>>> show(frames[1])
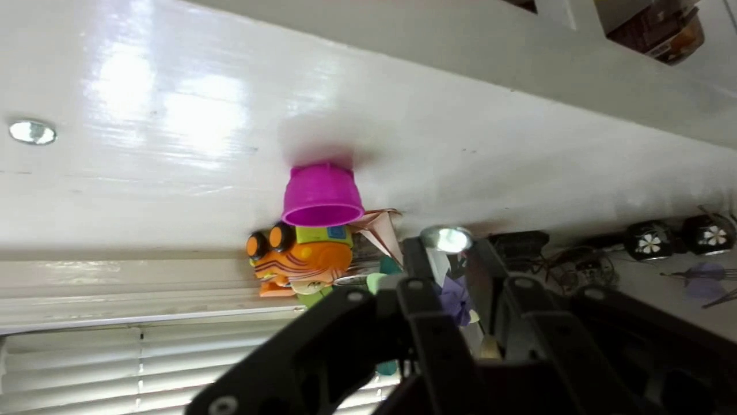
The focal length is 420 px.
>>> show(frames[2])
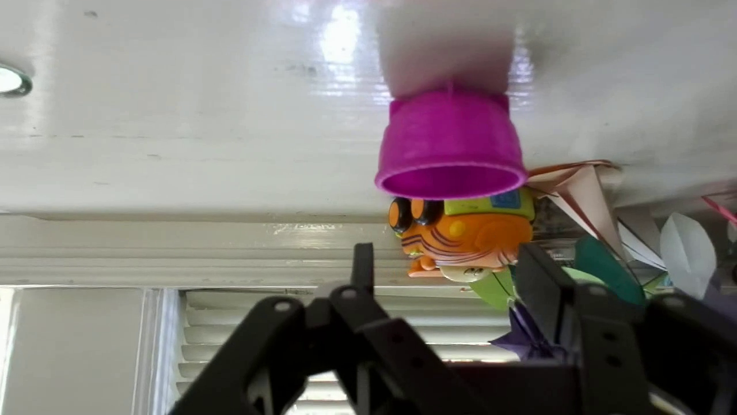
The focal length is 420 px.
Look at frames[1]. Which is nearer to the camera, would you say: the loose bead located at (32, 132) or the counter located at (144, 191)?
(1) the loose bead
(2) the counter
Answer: (1)
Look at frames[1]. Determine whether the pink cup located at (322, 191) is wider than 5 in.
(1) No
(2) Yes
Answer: (1)
